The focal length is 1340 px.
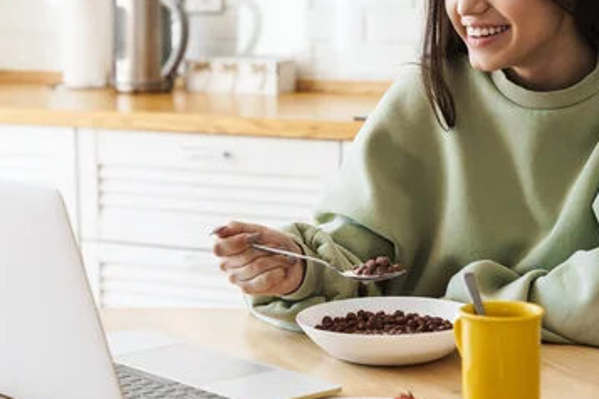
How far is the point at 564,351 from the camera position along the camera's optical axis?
1503 mm

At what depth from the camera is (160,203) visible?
3.17 metres

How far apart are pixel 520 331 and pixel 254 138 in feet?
6.09

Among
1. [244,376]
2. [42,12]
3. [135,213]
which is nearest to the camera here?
[244,376]

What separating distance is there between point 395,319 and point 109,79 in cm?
238

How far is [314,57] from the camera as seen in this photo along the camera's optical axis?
11.8 feet

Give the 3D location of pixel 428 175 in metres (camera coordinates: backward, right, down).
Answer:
(-1.87, 0.18, -0.03)

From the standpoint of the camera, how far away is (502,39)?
1736 millimetres

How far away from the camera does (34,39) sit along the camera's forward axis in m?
3.99

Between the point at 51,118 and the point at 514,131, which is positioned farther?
the point at 51,118

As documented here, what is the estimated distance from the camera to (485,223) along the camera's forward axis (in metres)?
1.80

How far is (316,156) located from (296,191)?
97mm

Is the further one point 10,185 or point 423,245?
point 423,245

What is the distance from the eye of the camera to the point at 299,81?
11.8 feet

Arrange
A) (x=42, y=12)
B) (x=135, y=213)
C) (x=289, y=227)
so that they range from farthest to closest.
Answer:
(x=42, y=12) → (x=135, y=213) → (x=289, y=227)

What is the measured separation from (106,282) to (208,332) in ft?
5.63

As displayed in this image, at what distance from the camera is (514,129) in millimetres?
1808

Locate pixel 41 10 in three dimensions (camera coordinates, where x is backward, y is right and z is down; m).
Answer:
(-3.96, -0.76, -0.56)

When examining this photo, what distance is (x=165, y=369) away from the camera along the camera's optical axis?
4.67ft

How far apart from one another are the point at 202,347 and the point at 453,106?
0.55 meters

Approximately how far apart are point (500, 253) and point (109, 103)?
1.76 m

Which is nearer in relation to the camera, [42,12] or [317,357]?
[317,357]

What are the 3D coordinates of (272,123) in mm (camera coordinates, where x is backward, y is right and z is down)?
(-2971, -59, -169)
